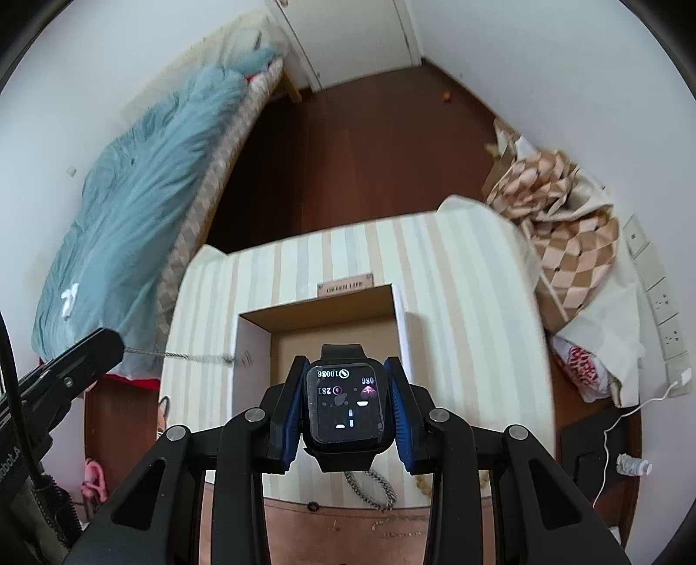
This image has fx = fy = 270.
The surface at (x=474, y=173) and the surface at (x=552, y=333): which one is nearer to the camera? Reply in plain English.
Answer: The surface at (x=552, y=333) is closest.
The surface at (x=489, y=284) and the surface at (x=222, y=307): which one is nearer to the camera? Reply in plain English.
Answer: The surface at (x=489, y=284) is closest.
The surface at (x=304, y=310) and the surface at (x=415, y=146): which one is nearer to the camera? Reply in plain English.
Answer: The surface at (x=304, y=310) is closest.
